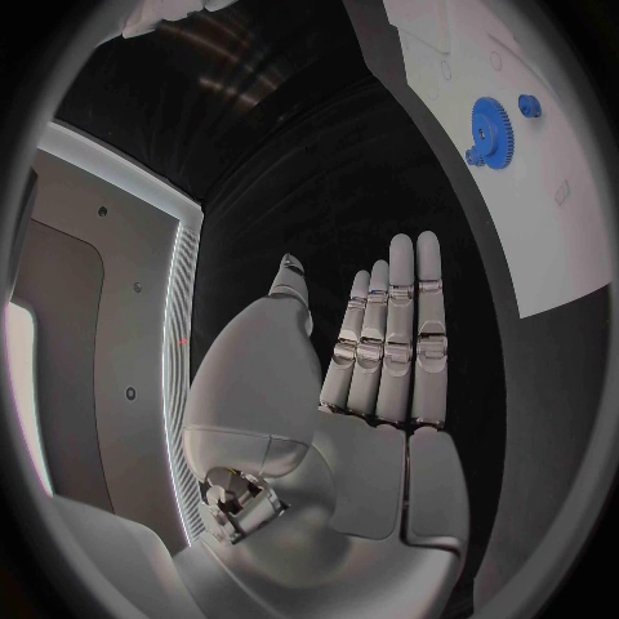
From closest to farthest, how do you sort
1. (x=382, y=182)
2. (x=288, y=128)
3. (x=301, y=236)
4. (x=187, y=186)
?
(x=382, y=182)
(x=301, y=236)
(x=288, y=128)
(x=187, y=186)

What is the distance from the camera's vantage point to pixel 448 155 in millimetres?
210

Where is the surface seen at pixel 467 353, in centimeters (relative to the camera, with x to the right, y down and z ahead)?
(44.0, 9.9, 37.0)

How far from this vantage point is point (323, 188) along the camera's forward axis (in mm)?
719

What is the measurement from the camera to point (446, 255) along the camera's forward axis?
43.7 centimetres

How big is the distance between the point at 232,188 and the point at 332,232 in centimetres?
103.1

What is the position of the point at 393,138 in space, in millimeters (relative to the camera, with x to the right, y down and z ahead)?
(353, -587, 561)

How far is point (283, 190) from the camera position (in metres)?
0.858

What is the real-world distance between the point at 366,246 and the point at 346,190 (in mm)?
238

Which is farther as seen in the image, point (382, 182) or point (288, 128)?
point (288, 128)

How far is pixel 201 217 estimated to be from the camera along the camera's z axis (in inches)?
58.26

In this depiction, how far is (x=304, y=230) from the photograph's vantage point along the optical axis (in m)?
0.737

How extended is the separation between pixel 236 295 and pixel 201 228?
0.971 metres

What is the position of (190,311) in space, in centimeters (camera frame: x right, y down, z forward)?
(-101.5, 0.8, 126.2)

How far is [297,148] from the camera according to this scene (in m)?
0.862

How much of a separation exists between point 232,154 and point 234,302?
1.037 m

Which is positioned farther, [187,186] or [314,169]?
[187,186]

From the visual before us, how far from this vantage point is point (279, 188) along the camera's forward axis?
0.877 metres

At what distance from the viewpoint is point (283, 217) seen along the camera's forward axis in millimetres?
824

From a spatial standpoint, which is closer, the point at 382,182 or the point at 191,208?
the point at 382,182

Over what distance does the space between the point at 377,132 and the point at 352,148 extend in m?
0.135

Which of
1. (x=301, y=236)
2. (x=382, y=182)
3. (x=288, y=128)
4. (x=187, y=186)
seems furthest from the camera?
(x=187, y=186)

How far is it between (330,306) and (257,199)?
2.487 ft
